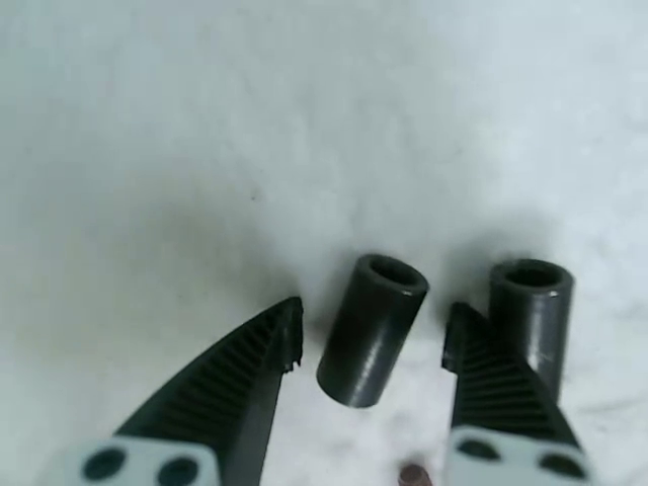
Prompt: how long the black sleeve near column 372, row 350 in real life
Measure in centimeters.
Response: 4.0 cm

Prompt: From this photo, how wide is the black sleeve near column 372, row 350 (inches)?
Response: 0.7 in

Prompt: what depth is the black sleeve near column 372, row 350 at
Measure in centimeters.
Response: 11.5 cm

